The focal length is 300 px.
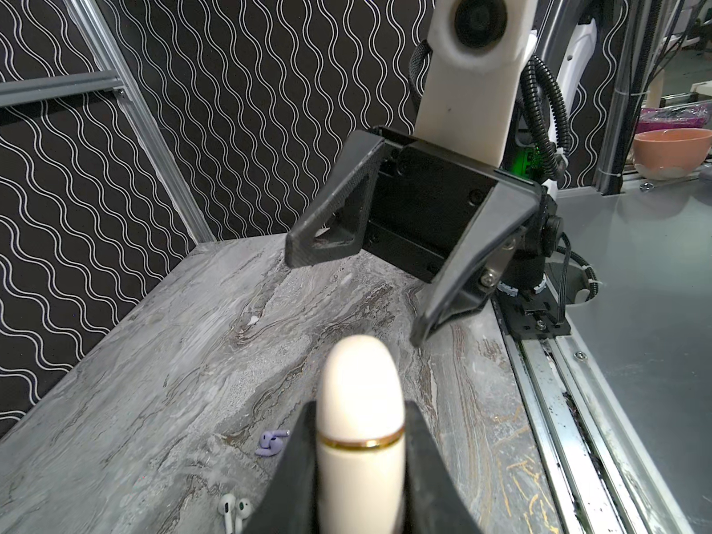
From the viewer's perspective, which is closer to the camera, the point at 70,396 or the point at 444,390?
the point at 444,390

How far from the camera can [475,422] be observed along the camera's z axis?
0.327 meters

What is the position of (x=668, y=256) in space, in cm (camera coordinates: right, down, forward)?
(47.5, -1.4, 43.7)

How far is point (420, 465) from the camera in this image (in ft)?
0.242

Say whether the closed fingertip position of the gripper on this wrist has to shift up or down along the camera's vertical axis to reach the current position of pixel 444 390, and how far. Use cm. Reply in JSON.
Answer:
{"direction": "down", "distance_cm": 9.2}

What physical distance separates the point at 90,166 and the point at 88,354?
0.354 meters

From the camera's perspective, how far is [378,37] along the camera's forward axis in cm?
54.5

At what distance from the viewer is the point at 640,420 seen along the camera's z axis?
292mm

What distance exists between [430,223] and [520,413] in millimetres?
267

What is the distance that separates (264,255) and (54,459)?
16.97 inches

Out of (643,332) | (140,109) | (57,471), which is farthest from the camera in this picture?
(140,109)

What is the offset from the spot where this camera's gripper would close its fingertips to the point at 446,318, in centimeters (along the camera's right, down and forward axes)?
(4.0, -2.3, 4.3)

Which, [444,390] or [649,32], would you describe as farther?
[649,32]

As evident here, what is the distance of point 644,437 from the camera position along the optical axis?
11.09 inches

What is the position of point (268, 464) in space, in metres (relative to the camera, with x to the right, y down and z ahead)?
(-0.096, 0.202, 0.345)

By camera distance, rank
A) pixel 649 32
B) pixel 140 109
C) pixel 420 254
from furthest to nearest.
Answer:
pixel 140 109
pixel 649 32
pixel 420 254

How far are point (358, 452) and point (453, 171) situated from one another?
12.4 cm

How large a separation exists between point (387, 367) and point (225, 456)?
37.0 centimetres

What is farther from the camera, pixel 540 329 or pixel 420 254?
pixel 540 329

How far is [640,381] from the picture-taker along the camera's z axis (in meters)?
0.318

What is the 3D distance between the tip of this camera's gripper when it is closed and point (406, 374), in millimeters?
311

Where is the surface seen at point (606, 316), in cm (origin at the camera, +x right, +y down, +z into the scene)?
(33.1, 6.0, 38.7)

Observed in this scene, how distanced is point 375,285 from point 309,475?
0.470 metres

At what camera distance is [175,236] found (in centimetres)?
81.9

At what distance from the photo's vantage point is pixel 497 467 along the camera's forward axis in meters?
0.292

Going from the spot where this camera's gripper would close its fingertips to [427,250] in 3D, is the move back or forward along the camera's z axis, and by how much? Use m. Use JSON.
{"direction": "forward", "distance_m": 0.073}

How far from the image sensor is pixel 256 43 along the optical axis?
591mm
